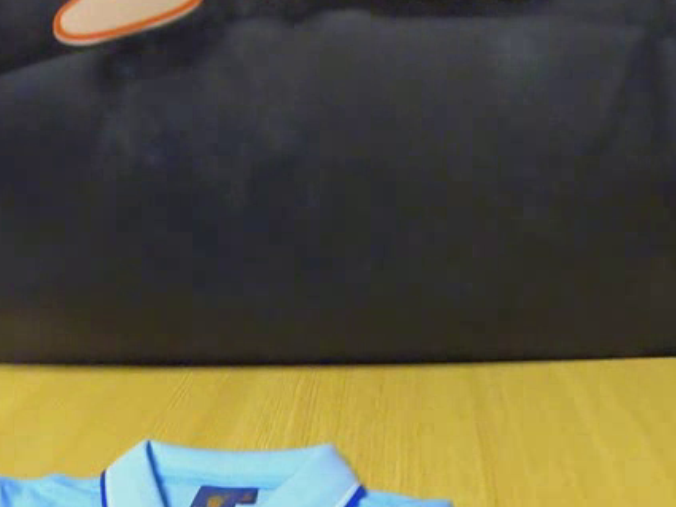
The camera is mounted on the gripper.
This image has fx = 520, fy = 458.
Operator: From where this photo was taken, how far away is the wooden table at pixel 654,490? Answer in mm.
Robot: about 244 mm
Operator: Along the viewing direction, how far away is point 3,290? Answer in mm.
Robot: about 427 mm
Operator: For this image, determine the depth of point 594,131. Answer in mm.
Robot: about 335 mm
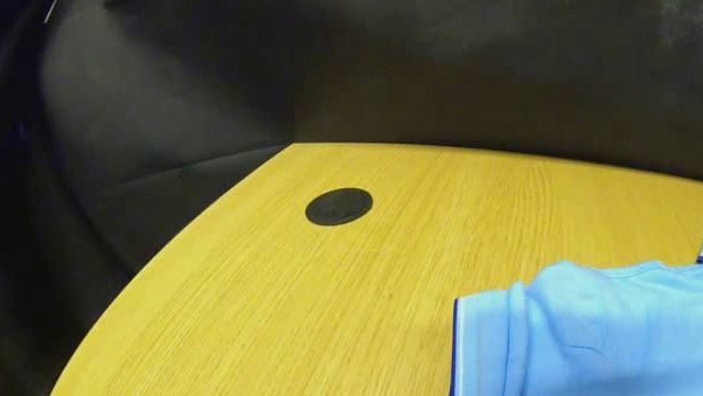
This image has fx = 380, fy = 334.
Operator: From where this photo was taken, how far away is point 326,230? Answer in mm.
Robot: about 261 mm
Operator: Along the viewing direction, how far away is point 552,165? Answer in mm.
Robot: about 294 mm
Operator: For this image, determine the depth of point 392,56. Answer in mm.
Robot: about 315 mm
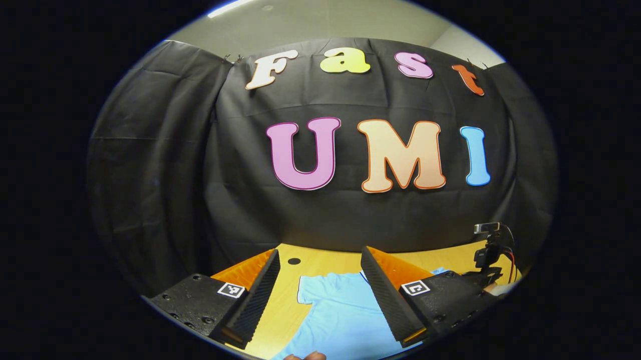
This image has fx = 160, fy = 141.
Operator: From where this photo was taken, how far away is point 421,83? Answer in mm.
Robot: about 453 mm
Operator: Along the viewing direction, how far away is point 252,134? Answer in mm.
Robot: about 657 mm
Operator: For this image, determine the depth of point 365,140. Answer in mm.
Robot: about 531 mm
